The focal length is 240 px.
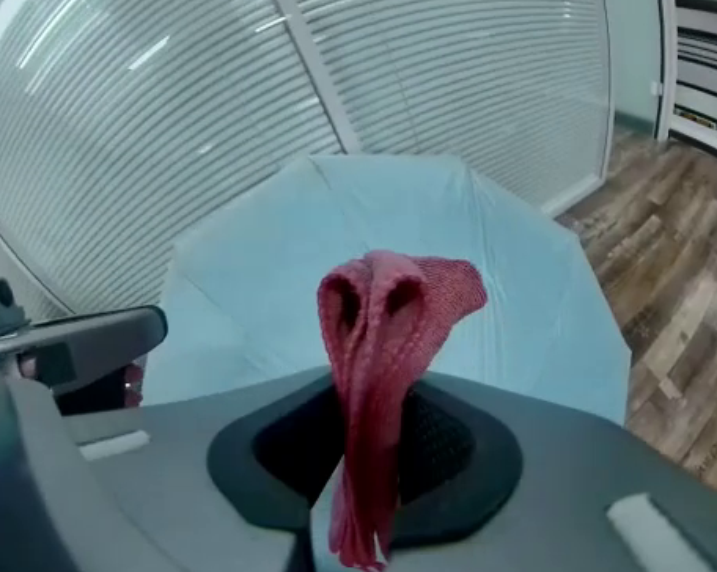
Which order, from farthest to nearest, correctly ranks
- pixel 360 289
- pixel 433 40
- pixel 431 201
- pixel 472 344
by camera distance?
pixel 433 40
pixel 431 201
pixel 472 344
pixel 360 289

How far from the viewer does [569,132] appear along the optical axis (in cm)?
54.9

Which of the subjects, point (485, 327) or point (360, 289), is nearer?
point (360, 289)

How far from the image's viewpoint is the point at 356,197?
10.59 inches

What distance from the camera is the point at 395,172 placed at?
29.4 centimetres

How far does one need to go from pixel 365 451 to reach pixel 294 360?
0.153m

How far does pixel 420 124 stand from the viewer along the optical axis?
475 millimetres

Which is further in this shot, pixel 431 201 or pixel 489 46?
pixel 489 46

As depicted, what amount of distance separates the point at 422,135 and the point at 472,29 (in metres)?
0.300

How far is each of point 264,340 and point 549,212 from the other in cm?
104.5

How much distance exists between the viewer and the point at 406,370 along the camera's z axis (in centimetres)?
7.9

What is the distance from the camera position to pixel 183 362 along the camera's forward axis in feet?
0.791

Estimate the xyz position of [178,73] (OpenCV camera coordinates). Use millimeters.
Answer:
(-371, -399, 290)

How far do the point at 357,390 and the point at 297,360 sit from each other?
0.157 m

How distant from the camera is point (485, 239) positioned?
26.0 cm

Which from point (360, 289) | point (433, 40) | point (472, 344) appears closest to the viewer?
point (360, 289)

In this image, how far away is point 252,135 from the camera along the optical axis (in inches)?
16.60

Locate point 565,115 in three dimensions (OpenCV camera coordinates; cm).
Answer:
(70.2, -54.3, 50.2)

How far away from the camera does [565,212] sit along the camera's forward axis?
752 mm

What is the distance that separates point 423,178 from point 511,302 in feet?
0.628

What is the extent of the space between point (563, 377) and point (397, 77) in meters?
0.603

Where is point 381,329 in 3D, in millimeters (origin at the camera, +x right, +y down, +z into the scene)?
(7, 14, 78)

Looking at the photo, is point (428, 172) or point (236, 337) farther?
point (428, 172)
